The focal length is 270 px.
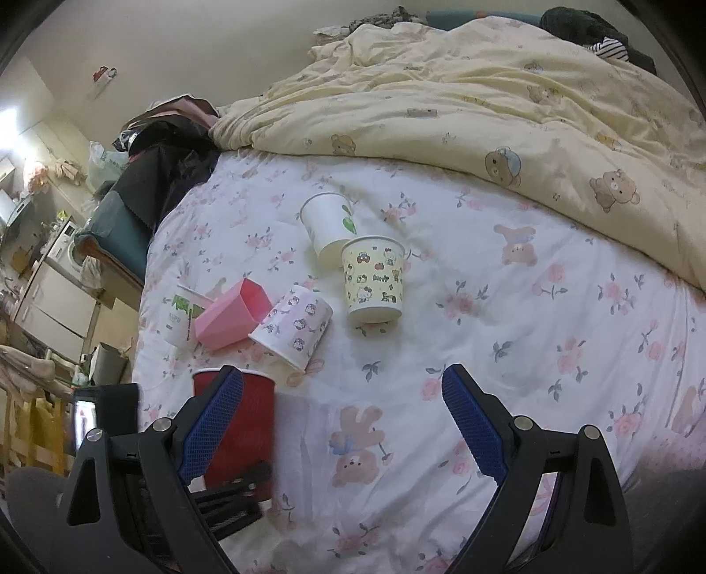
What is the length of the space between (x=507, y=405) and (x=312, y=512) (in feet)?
0.647

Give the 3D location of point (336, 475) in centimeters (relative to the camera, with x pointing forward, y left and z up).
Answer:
(20.4, 0.5, -16.2)

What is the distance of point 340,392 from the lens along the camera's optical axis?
0.254 m

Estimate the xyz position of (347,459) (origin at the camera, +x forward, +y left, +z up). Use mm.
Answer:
(210, -5, -148)

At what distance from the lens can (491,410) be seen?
76mm

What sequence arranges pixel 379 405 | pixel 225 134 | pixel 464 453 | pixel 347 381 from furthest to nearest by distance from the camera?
pixel 225 134, pixel 347 381, pixel 379 405, pixel 464 453

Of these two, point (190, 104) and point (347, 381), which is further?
point (190, 104)

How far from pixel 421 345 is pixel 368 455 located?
0.116 metres

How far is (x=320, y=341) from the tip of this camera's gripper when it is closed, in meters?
0.163

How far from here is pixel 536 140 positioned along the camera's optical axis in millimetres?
239

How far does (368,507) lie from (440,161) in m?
0.415

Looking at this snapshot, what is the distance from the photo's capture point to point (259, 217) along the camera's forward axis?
478 millimetres

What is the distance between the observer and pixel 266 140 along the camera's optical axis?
1.874 feet

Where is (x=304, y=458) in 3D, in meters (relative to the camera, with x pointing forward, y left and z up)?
(0.225, 0.036, -0.159)

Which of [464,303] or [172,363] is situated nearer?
[464,303]

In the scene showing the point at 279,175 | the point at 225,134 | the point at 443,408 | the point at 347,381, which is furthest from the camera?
the point at 225,134

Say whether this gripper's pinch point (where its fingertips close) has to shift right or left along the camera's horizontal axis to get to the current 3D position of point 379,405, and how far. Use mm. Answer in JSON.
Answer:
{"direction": "right", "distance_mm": 33}

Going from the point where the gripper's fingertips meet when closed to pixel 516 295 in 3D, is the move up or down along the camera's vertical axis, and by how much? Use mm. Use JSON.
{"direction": "up", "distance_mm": 35}

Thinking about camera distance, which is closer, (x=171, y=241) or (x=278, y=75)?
(x=171, y=241)

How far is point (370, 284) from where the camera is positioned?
24.8 centimetres

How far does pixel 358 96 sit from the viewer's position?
0.448 meters

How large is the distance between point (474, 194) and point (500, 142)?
82 millimetres

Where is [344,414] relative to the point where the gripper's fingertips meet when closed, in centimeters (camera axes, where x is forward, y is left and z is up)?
(11.0, -0.2, -7.7)

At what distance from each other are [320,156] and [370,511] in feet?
1.900

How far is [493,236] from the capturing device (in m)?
0.267

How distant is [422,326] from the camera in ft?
0.858

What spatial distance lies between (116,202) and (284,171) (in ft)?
1.524
